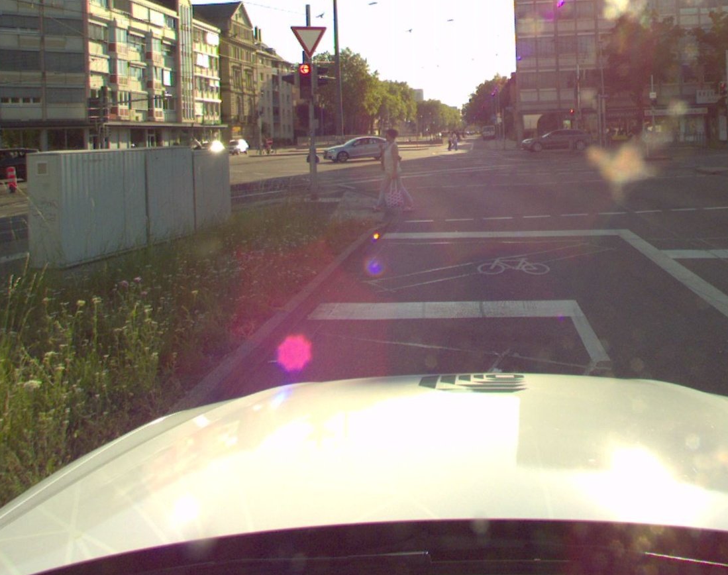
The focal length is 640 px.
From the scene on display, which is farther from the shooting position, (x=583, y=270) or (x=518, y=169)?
(x=518, y=169)

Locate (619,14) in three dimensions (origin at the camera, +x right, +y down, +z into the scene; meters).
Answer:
(22.46, -23.09, 50.50)

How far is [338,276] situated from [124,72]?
6483 centimetres

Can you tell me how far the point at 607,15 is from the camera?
55.1m

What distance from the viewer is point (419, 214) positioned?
11768 millimetres

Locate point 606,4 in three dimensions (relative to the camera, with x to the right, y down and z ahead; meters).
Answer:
(21.33, -23.99, 50.52)

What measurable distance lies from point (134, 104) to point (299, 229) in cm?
6536

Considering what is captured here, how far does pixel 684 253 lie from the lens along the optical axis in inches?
290

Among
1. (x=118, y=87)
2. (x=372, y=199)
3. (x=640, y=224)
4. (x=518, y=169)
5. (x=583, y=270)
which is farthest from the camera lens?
(x=118, y=87)

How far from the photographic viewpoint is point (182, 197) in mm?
8103

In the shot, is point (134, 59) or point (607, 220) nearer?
point (607, 220)

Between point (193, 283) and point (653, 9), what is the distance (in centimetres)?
5160

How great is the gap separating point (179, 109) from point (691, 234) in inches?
2913

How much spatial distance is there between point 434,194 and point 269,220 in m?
8.48

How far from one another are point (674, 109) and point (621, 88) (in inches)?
218

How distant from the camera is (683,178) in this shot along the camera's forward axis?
16.6 m

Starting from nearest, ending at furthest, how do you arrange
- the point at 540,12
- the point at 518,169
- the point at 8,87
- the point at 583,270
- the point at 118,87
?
1. the point at 583,270
2. the point at 518,169
3. the point at 540,12
4. the point at 8,87
5. the point at 118,87

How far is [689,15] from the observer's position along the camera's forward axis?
161 ft

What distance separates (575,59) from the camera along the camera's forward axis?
2064 inches

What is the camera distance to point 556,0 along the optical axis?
51536mm

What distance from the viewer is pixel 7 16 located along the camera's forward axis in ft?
179

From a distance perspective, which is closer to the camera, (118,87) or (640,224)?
(640,224)

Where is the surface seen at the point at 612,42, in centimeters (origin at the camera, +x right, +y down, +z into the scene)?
(2059, -1946, 4825)
